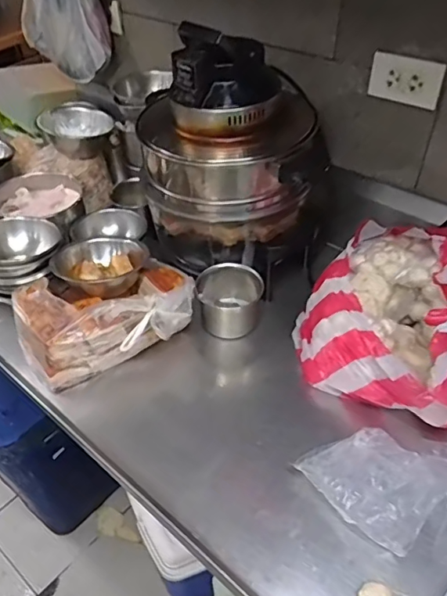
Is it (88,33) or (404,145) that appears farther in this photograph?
(88,33)

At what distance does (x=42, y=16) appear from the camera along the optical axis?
4.030ft

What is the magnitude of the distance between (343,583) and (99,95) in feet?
4.218

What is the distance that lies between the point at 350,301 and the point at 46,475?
2.872 feet

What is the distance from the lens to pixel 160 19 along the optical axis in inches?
46.09

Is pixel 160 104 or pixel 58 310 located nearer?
pixel 58 310

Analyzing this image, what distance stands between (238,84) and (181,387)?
0.515 m

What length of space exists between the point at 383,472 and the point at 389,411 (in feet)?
0.410

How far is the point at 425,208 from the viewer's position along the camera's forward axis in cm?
96.8

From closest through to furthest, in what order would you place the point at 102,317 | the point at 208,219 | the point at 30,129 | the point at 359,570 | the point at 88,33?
1. the point at 359,570
2. the point at 102,317
3. the point at 208,219
4. the point at 88,33
5. the point at 30,129

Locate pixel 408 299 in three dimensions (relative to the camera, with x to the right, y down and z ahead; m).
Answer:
(0.309, 0.004, 0.893)

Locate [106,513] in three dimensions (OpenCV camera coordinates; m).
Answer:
(-0.360, 0.665, 1.519)

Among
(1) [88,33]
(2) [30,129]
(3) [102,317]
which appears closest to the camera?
(3) [102,317]

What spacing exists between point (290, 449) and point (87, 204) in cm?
73.6

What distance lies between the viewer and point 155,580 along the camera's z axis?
4.561ft

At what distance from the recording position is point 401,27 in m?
0.847

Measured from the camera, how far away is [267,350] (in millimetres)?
989

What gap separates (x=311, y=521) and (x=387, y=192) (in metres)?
0.621

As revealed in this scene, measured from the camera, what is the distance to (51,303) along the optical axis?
0.849m

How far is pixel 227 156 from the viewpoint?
87.6 cm

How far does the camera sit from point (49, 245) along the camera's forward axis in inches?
38.89

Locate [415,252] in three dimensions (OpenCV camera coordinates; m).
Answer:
(0.327, -0.076, 0.917)

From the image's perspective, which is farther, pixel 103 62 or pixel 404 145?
pixel 103 62
